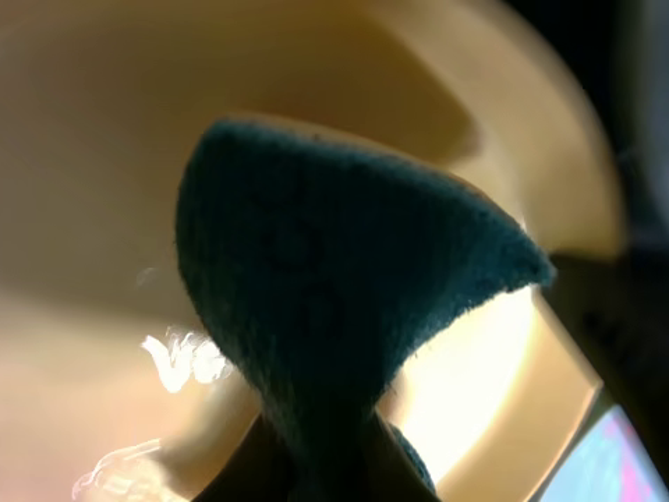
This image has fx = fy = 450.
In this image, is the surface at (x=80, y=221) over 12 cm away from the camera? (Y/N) N
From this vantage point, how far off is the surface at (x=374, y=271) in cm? 6.8 cm
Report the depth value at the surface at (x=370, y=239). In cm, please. 6.8 cm
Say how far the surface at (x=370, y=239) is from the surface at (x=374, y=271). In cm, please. 0.5 cm
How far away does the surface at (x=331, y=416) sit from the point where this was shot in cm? 6.9 cm
